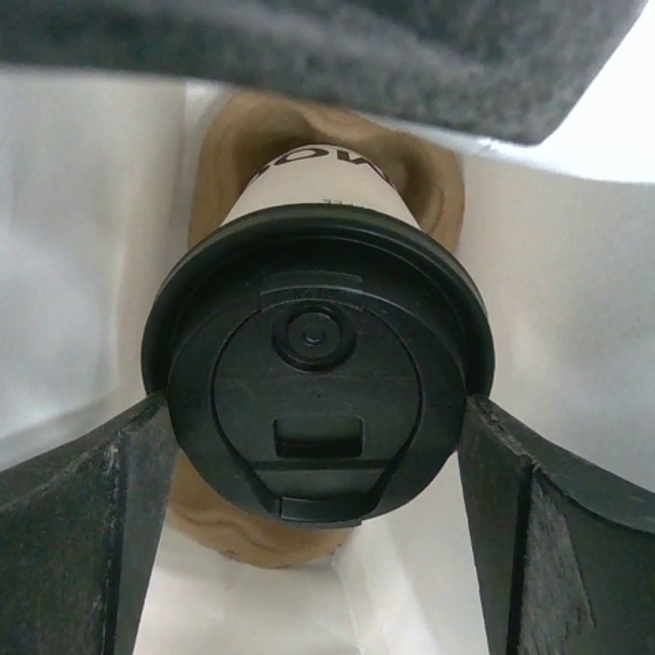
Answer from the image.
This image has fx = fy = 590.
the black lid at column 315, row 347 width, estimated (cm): 7.8
